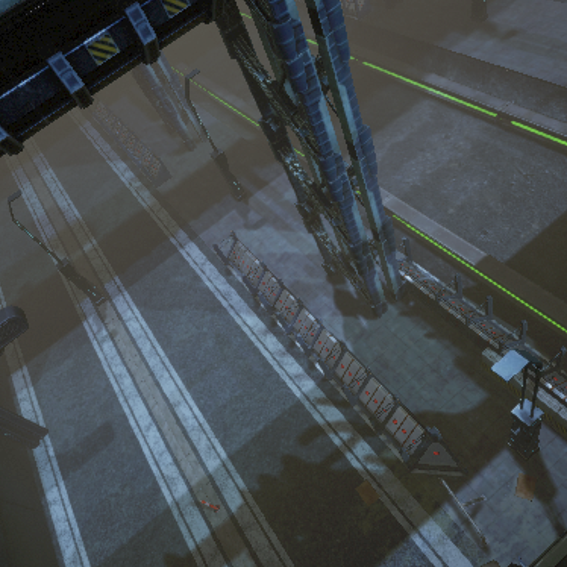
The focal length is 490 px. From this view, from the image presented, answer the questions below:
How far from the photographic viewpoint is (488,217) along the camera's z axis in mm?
18251

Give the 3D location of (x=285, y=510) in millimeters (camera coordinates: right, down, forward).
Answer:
(80, 6347, 13243)

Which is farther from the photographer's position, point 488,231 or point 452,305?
point 488,231

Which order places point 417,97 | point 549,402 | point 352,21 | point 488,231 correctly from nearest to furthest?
point 549,402, point 488,231, point 417,97, point 352,21

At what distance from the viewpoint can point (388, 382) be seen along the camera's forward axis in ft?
47.5

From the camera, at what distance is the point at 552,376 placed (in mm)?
12408

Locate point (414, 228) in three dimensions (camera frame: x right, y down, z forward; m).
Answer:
(5.01, -2.06, 18.33)

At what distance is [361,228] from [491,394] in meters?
5.92

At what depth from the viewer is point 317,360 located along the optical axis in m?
15.6

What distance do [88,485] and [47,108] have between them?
1256 cm

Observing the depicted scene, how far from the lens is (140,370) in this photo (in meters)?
18.1

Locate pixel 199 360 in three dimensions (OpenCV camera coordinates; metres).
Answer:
(-3.00, 2.80, 17.48)

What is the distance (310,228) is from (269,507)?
334 inches

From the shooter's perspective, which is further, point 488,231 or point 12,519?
point 488,231

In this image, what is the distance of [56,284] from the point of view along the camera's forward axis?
2303 centimetres

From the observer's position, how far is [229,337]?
17.6 metres

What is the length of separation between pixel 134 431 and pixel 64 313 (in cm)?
769

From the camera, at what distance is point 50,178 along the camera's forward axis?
96.4 feet

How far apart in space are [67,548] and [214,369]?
6.99 m

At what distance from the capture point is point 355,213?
41.0ft

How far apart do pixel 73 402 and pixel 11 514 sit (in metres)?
4.59

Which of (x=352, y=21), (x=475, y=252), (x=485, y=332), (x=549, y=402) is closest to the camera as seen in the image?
(x=549, y=402)

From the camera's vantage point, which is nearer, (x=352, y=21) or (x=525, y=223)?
(x=525, y=223)
